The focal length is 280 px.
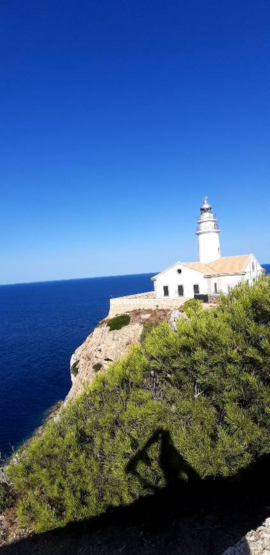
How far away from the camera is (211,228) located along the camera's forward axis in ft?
151

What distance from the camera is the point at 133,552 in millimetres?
9914

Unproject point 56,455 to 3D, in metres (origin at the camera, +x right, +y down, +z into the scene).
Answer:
(-3.17, 7.19, 11.16)

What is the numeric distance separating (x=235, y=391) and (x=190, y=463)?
2875mm

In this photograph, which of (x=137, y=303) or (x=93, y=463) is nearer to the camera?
(x=93, y=463)

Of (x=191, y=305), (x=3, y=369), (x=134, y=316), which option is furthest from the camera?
(x=3, y=369)

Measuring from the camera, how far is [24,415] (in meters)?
33.1

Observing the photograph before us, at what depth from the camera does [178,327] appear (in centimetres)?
1204

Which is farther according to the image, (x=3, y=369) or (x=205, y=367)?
(x=3, y=369)

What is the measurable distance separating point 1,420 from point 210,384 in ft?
102

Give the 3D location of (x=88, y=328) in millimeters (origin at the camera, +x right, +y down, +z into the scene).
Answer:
(-12375, 13494, 73312)

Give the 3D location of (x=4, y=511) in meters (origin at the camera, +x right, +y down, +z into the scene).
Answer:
(-5.74, 10.27, 12.11)

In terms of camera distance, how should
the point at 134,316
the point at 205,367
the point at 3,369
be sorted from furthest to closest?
the point at 3,369, the point at 134,316, the point at 205,367

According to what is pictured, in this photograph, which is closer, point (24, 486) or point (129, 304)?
point (24, 486)

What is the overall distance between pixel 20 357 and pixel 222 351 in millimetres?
51695

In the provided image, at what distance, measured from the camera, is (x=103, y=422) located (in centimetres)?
1132

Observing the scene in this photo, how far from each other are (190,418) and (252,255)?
3577 cm

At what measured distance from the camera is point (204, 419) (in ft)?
32.8

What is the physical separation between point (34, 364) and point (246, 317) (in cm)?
4641

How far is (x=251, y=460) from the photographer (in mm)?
9078

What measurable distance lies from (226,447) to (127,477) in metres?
3.87

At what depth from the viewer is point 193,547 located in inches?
368

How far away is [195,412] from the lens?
10211 millimetres
